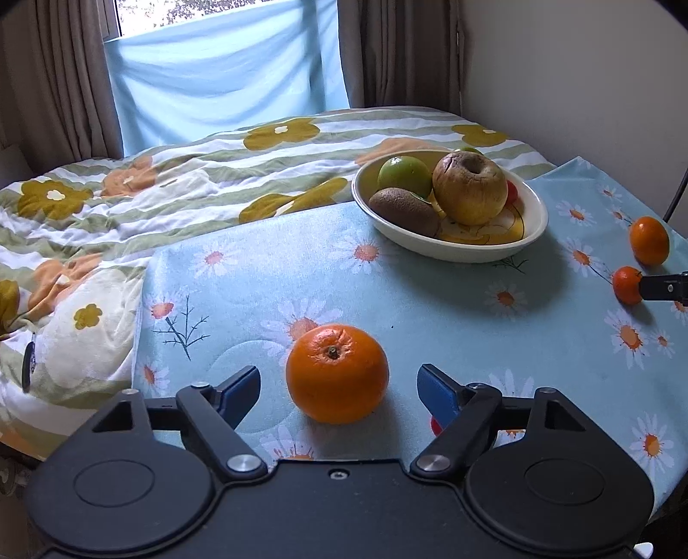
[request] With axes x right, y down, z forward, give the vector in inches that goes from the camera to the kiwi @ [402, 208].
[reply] (2.0, -2.8, 9.7)
